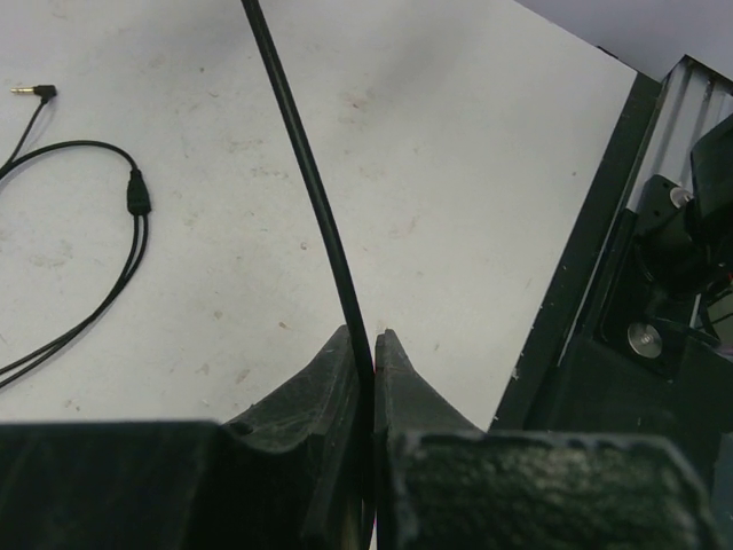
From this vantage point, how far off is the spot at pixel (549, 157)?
about 45.4 centimetres

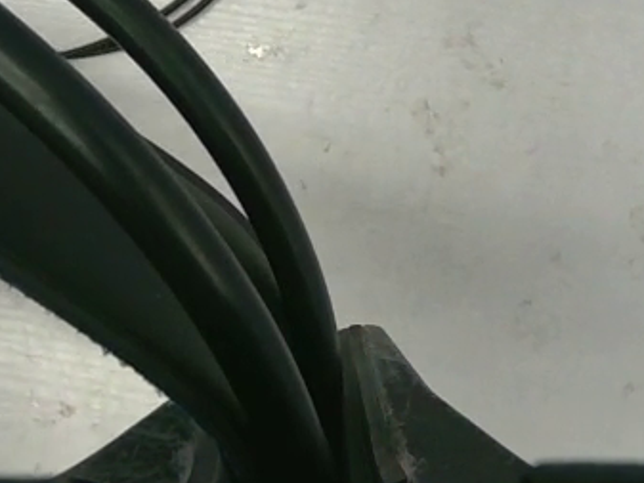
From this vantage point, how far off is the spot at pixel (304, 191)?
about 31.0 centimetres

